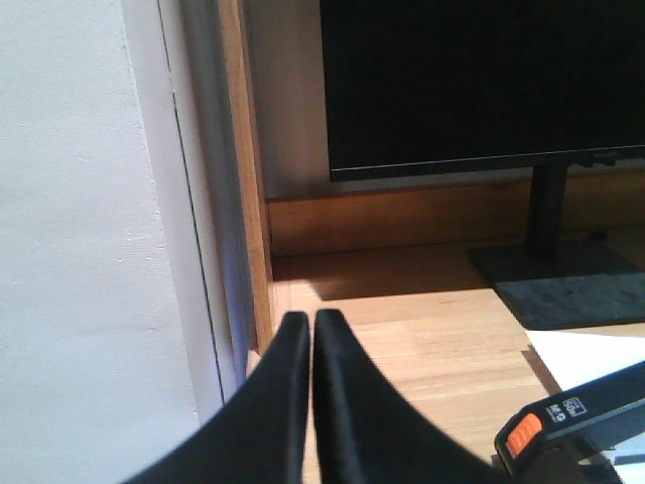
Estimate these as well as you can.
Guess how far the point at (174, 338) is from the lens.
462mm

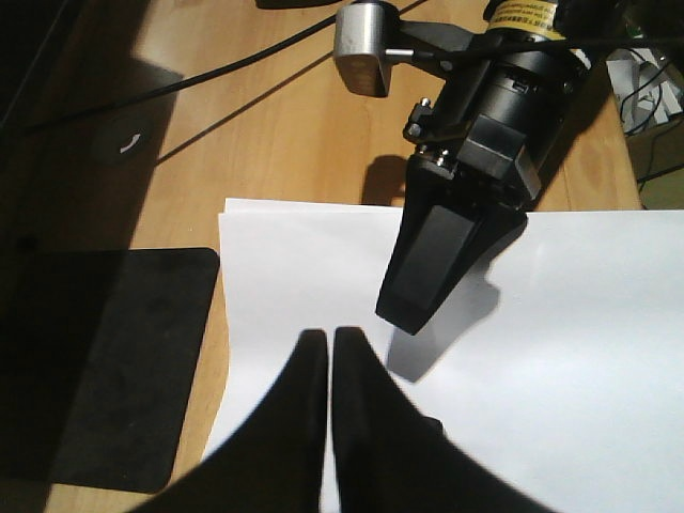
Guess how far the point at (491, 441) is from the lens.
293mm

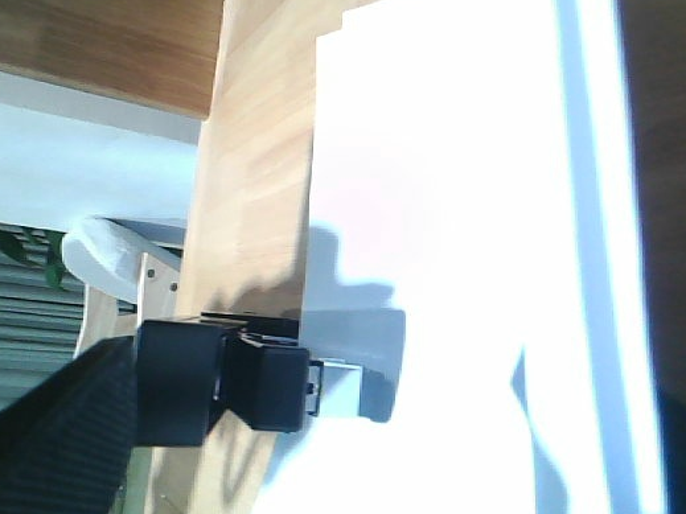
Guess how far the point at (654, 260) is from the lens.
146mm

